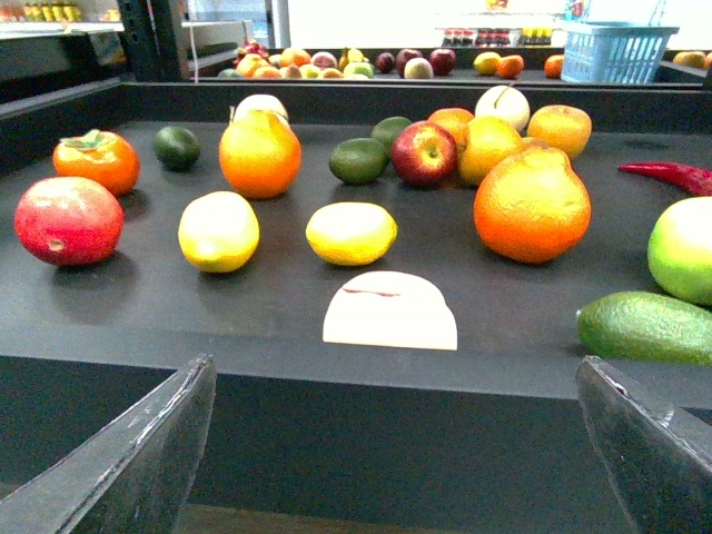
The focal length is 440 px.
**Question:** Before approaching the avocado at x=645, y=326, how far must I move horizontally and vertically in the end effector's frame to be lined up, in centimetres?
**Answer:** 15.3 cm to the right / 7.9 cm down

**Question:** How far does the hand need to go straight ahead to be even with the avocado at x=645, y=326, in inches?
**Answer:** 4.8 in

